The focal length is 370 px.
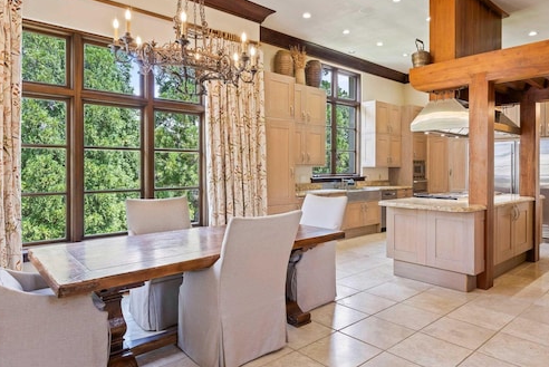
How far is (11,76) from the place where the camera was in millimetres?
3230

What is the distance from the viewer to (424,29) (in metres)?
5.16

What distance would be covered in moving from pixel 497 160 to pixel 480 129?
310 centimetres

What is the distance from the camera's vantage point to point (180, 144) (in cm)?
459

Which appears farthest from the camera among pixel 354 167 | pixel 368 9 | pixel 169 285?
pixel 354 167

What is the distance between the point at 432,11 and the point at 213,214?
3.37 meters

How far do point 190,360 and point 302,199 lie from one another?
3343 mm

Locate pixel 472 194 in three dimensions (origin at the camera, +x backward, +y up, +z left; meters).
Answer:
(-3.71, -0.11, -2.05)

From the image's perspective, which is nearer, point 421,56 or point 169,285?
point 169,285

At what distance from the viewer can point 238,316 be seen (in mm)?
2291

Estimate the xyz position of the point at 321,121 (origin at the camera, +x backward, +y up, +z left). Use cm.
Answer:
(-591, 100, -77)

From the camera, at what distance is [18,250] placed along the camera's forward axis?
10.8 feet

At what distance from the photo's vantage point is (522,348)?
2.39 metres

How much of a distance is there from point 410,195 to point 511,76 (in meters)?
3.90

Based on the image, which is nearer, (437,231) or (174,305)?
(174,305)

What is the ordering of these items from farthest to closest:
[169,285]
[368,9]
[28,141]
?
[368,9]
[28,141]
[169,285]

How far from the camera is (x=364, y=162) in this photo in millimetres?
7036

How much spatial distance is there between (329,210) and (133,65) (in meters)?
2.60

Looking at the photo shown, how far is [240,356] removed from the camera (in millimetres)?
2332

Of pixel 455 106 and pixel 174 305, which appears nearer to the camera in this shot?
pixel 174 305

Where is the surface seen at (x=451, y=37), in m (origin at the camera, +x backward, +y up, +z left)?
(-3.81, 1.56, -1.89)

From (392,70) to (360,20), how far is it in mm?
2819

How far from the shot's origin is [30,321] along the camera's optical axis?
1977 mm
